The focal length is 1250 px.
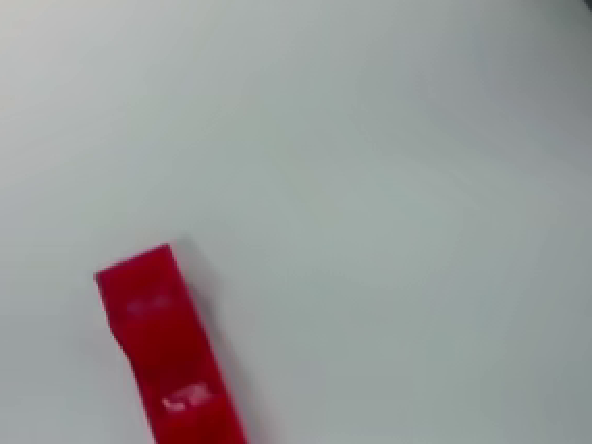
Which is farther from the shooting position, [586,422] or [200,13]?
[200,13]

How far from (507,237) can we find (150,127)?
7.5 centimetres

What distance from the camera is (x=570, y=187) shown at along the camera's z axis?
24.1 cm

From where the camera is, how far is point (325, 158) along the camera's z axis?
249 millimetres

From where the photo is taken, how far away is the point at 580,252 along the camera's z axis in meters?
0.235

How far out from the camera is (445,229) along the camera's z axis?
240mm

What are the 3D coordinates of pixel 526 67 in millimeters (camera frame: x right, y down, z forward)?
(45, -30, 252)

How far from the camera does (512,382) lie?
226mm

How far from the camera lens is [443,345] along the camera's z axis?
0.231 meters

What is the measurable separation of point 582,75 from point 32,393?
0.122 meters

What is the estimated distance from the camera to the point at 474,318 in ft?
0.762

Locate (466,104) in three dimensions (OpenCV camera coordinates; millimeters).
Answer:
(33, -23, 251)

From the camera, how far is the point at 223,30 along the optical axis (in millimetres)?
264

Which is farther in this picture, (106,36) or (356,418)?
(106,36)

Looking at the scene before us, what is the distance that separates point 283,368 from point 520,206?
0.054m

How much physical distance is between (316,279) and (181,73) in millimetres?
54

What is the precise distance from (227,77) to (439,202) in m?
0.052

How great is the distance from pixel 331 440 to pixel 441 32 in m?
0.087

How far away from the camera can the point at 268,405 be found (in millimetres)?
230

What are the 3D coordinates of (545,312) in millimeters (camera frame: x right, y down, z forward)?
(46, 17, 231)
